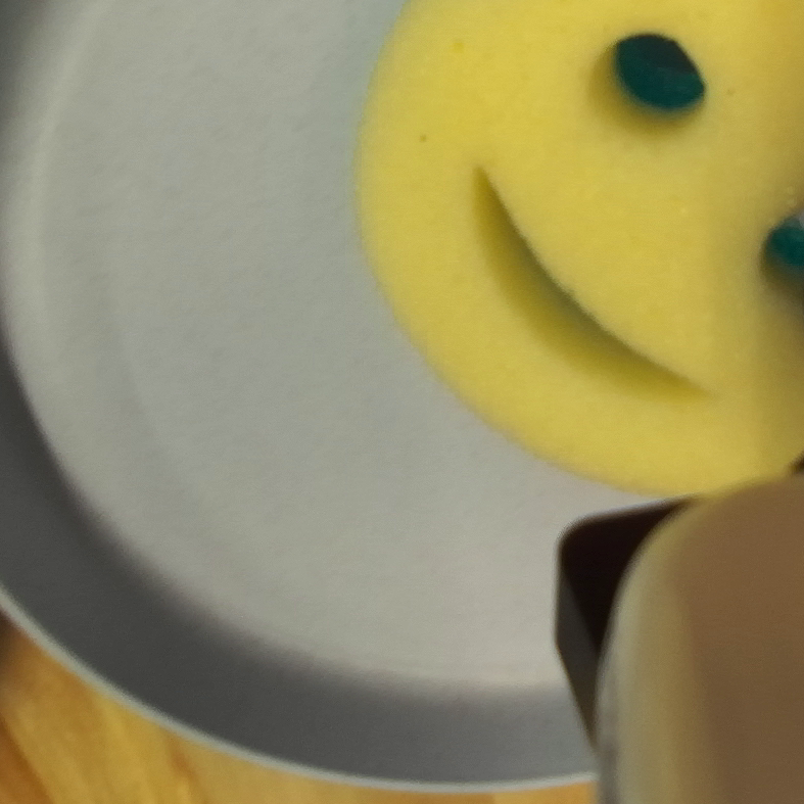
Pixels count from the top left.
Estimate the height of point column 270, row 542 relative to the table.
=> Roughly 0.0 centimeters
